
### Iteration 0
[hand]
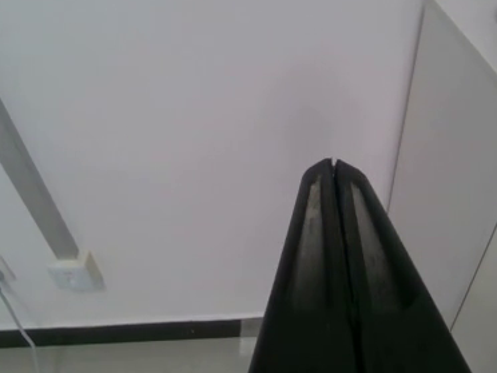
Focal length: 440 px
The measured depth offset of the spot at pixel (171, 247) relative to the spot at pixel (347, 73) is 25.6 centimeters.
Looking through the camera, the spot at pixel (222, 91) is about 62.8 centimeters away.
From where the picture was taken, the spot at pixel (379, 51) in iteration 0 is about 57.4 centimeters away.

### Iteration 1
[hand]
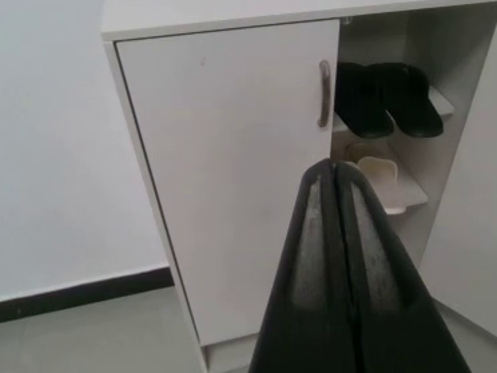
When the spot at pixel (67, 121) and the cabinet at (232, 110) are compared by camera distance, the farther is the spot at pixel (67, 121).
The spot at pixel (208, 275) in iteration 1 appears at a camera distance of 73.7 centimeters.

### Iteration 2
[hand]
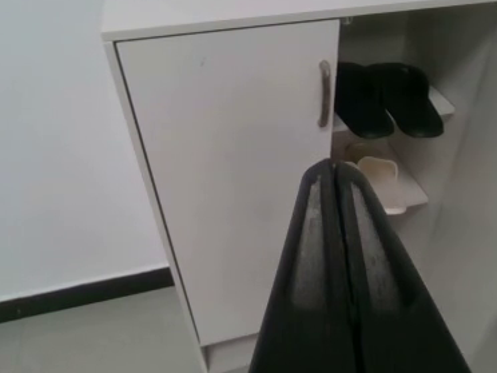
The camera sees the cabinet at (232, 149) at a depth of 58.0 centimeters.
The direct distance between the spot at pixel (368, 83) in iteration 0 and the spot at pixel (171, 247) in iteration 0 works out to 47.7 centimeters.

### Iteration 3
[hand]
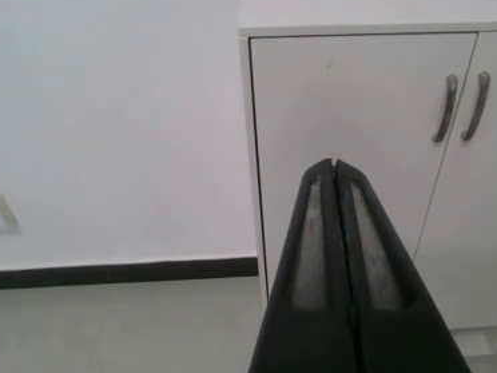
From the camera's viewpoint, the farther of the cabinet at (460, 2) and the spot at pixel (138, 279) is the spot at pixel (138, 279).
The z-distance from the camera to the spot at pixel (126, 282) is 119.8 centimeters.
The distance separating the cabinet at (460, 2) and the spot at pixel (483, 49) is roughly 6.7 centimeters.
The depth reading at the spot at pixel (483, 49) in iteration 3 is 47.2 centimeters.
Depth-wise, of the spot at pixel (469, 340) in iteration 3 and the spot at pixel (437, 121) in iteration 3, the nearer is the spot at pixel (437, 121) in iteration 3.
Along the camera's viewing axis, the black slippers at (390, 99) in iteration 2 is 72.8 centimeters out.
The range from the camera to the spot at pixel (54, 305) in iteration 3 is 117.3 centimeters.
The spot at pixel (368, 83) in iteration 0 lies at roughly 60.4 centimeters from the camera.
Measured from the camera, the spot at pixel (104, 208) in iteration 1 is 97.9 centimeters away.
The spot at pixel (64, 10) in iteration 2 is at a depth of 71.7 centimeters.
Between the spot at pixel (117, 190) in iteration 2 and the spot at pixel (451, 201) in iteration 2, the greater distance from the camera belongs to the spot at pixel (117, 190) in iteration 2.
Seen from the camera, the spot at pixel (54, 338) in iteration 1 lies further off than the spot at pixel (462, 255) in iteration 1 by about 28.2 centimeters.
